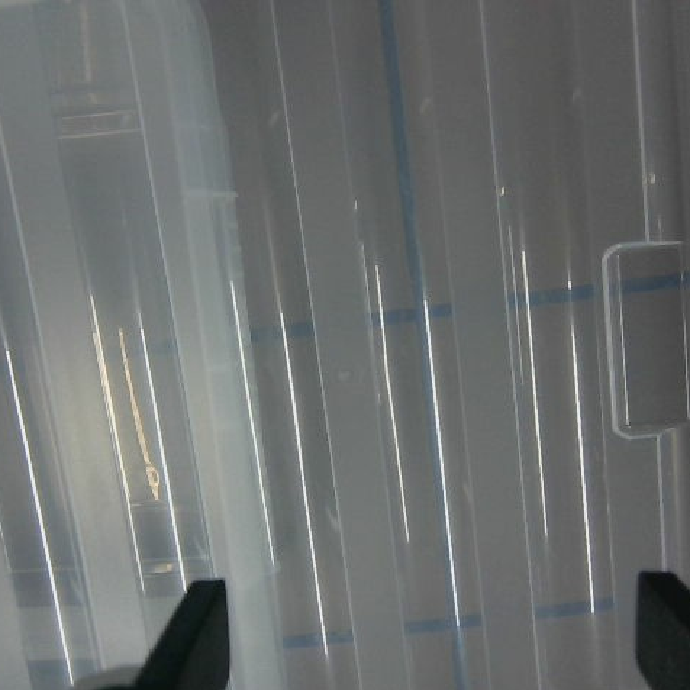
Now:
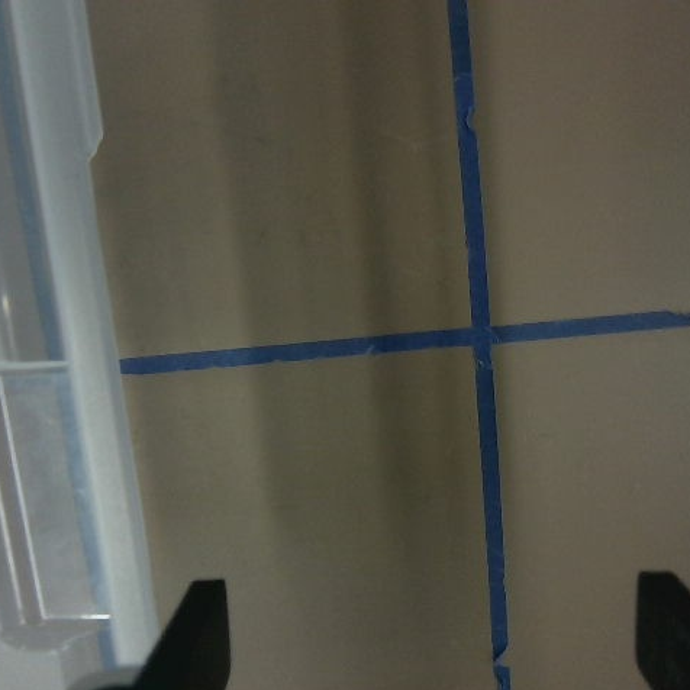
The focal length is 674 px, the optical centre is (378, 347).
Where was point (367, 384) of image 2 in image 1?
[663, 313]
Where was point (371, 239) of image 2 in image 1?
[671, 197]
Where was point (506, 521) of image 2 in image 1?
out of view
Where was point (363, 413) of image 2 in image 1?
[658, 337]
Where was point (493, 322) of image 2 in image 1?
out of view
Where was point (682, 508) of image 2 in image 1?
out of view
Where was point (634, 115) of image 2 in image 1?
out of view
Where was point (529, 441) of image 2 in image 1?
out of view
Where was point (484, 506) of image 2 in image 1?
out of view
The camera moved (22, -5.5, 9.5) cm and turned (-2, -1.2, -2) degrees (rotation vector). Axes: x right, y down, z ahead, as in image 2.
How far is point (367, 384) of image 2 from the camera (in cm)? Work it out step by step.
Same point in image 1: (663, 313)
Lens distortion: small
Corrected for the turn = (663, 313) rotated by (2, 1.2, 2) degrees = (682, 299)
Shift in x = 682 − 367 = 315 px
Pixels from centre = 682 − 378 = 304 px
Depth = (focal length × move right − pixels from centre × move ahead) ÷ shift = (674 × 22 − 304 × 9.5) ÷ 315 = (14828 − 2888) ÷ 315 = 11940 ÷ 315 = 37.9 cm
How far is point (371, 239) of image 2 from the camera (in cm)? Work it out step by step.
Same point in image 1: (671, 197)
Lens distortion: small
Corrected for the turn = (671, 197) rotated by (2, 1.2, 2) degrees = (696, 181)
Shift in x = 696 − 371 = 325 px
Pixels from centre = 696 − 378 = 318 px
Depth = (focal length × move right − pixels from centre × move ahead) ÷ shift = (674 × 22 − 318 × 9.5) ÷ 325 = (14828 − 3021) ÷ 325 = 11807 ÷ 325 = 36.3 cm
